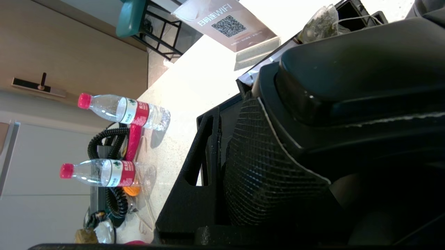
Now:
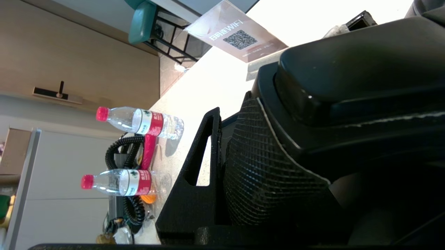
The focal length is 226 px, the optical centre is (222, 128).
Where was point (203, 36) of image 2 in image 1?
[191, 21]
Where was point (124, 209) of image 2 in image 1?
[107, 202]
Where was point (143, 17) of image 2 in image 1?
[132, 11]
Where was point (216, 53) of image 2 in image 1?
[205, 44]
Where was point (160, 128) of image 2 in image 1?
[146, 118]
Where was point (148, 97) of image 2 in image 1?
[135, 90]
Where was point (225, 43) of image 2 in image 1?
[213, 29]
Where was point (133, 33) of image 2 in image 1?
[121, 27]
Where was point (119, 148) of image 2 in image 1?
[103, 140]
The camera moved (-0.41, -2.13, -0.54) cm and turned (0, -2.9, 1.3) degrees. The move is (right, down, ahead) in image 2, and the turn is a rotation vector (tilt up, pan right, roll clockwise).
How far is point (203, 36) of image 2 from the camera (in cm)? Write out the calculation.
Same point in image 1: (191, 21)
Lens distortion: small
Without the rotation = (191, 21) rotated by (0, 2.9, -1.3) degrees = (200, 22)
Disparity in y = 22 - 36 = -14 px
Pixels from centre = 22 - 128 = -106 px
Depth = (focal length * move down - pixels from centre * move ahead) / disparity = (226 * (-2.13) - (-106) * (-0.54)) / (-14) = (-481.38 - 57.24) / (-14) = -538.62 / (-14) = 38.5 cm
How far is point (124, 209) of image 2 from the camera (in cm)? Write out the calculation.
Same point in image 1: (107, 202)
Lens distortion: small
Without the rotation = (107, 202) rotated by (0, 2.9, -1.3) degrees = (123, 203)
Disparity in y = 203 - 209 = -6 px, too small to triangulate
Estimated depth: about 69.0 cm
